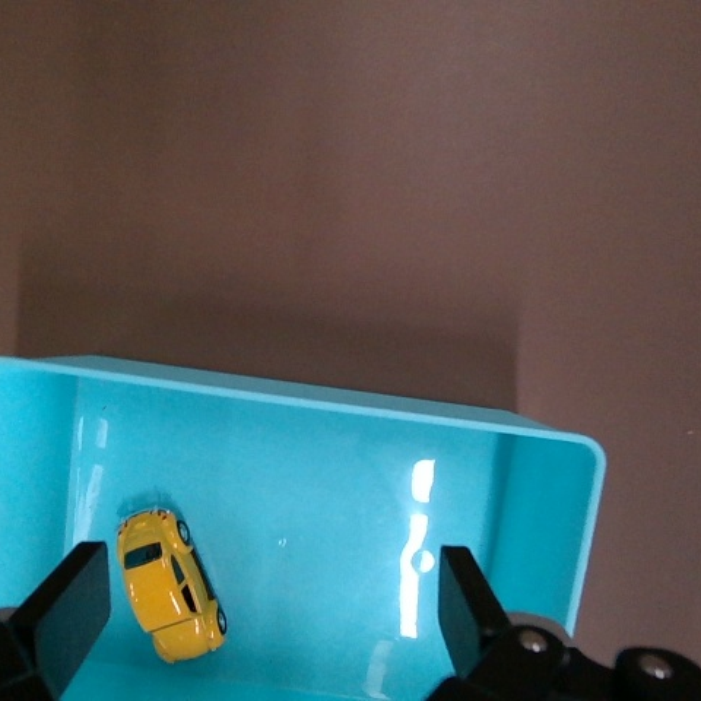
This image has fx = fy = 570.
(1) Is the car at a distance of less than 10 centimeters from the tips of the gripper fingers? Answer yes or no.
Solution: No.
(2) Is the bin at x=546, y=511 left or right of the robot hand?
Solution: Right.
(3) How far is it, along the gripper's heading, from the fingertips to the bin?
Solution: 15.6 centimeters.
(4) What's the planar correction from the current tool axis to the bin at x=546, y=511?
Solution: Right 14.6 centimeters, then down 5.1 centimeters.
